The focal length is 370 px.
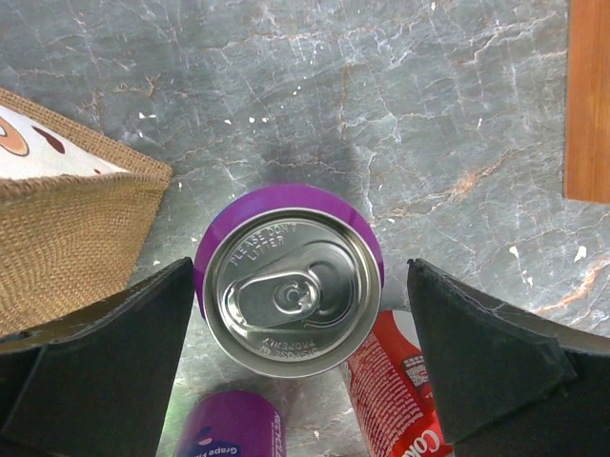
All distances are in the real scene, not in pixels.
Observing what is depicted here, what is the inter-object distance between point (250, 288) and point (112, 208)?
9.9 cm

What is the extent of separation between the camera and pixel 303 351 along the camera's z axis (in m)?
0.132

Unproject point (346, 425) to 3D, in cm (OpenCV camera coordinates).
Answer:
(2.8, 13.3, 25.1)

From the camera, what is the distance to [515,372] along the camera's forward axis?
7.4 centimetres

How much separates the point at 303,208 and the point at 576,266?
21.9 centimetres

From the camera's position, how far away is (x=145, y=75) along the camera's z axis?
0.203 metres

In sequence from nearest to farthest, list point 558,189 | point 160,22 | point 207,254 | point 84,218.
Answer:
1. point 207,254
2. point 84,218
3. point 160,22
4. point 558,189

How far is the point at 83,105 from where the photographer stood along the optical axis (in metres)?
0.202

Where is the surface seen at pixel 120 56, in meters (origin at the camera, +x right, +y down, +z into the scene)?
(-0.100, -0.094, 0.200)

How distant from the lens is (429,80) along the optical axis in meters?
0.217

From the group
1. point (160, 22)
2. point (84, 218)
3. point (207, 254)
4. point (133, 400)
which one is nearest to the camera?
point (133, 400)

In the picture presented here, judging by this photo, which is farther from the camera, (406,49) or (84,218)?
(406,49)

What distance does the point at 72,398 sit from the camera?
71 mm

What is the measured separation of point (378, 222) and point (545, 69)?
13.5 centimetres

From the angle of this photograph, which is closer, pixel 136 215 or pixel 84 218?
pixel 84 218

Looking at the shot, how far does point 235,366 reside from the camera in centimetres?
23.6

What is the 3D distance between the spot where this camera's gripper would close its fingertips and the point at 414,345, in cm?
8.7

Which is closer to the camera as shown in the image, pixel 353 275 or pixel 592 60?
pixel 353 275

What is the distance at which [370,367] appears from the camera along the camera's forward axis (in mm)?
191

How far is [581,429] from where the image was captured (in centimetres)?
6.1

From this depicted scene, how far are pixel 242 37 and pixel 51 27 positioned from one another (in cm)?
10.0

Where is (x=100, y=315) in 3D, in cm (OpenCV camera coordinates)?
(-5.0, 2.1, 9.0)

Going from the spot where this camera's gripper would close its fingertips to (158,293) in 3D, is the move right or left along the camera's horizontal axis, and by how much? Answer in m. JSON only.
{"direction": "left", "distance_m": 0.043}

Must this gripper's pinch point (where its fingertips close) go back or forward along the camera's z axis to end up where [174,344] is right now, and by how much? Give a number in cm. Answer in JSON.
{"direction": "back", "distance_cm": 2.3}

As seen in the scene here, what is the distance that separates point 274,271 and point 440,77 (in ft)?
0.538

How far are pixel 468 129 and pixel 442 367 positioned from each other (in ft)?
0.531

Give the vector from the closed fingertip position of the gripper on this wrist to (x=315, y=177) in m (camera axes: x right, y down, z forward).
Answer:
(0.008, -0.048, 0.071)
